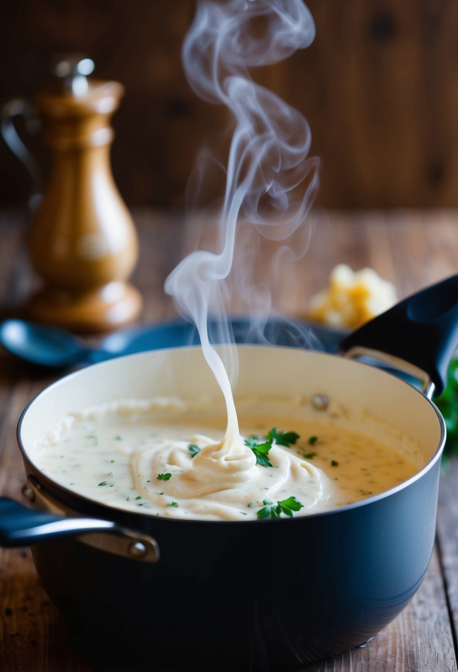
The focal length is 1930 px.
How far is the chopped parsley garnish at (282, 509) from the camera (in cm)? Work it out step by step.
Edges: (257, 511), (302, 506)
True span ≈ 2.3 cm
Span in pixels = √((302 - 257)² + (511 - 506)²) = 45 px
Distance = focal length × true span / span in pixels = 1930 × 2.3 / 45 = 98.6 cm
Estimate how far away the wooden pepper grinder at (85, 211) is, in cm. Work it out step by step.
Edges: (85, 57), (85, 330)
True span ≈ 19.5 cm
Span in pixels = 330 - 57 = 273 px
Distance = focal length × true span / span in pixels = 1930 × 19.5 / 273 = 137.9 cm
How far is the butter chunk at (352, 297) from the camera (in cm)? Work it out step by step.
Edges: (309, 301), (397, 301)
True span ≈ 6.1 cm
Span in pixels = 397 - 309 = 88 px
Distance = focal length × true span / span in pixels = 1930 × 6.1 / 88 = 133.8 cm
